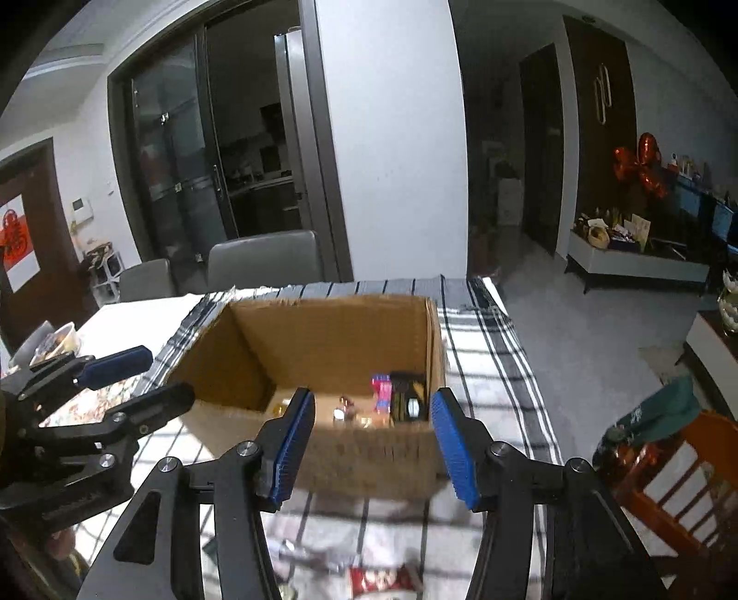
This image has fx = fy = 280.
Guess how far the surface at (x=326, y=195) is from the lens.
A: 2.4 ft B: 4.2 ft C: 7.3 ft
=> B: 4.2 ft
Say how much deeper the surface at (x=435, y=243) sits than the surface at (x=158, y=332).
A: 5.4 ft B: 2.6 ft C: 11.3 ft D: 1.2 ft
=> B: 2.6 ft
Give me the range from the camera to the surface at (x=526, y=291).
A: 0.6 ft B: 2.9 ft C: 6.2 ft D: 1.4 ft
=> C: 6.2 ft
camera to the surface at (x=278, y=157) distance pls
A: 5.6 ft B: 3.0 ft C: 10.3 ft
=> C: 10.3 ft
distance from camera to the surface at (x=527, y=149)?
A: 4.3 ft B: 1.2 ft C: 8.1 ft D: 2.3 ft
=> C: 8.1 ft
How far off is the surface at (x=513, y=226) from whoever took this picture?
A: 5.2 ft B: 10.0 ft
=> B: 10.0 ft
